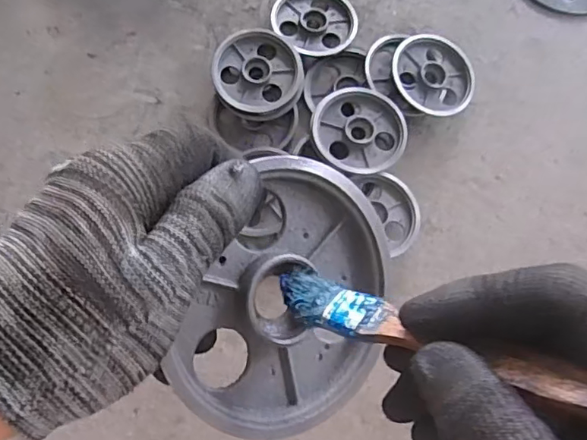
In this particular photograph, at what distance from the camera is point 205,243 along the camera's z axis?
18.2 centimetres

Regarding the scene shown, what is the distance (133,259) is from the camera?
16.3 cm

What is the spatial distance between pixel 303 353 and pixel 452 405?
101mm

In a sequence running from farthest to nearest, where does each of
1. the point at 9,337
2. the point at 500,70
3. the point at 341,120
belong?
the point at 500,70
the point at 341,120
the point at 9,337

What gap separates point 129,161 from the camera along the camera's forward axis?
0.179 meters

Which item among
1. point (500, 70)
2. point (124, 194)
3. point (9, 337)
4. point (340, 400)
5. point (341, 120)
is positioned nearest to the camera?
point (9, 337)

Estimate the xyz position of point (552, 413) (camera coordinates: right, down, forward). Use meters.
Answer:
(0.074, 0.057, 0.158)

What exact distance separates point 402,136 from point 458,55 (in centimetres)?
17.6

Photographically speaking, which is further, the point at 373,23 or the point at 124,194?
the point at 373,23

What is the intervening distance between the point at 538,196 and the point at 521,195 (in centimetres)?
2.4

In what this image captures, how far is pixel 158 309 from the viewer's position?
0.544ft

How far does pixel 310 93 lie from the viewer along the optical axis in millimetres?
795

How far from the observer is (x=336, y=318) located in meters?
0.210

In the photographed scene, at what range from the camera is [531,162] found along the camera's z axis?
81.3 centimetres

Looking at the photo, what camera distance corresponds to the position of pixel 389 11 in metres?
0.860

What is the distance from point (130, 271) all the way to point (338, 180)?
0.383 feet

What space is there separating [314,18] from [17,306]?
0.755 metres

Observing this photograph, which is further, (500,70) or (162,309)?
(500,70)

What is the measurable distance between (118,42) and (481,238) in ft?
1.956

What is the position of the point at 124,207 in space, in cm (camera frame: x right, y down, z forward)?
(-5.6, -0.4, 17.0)

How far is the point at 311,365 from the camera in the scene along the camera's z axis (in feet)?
0.832

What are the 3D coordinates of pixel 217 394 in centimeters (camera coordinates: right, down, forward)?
(-3.4, 7.7, 22.4)

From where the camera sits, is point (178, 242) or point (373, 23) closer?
point (178, 242)
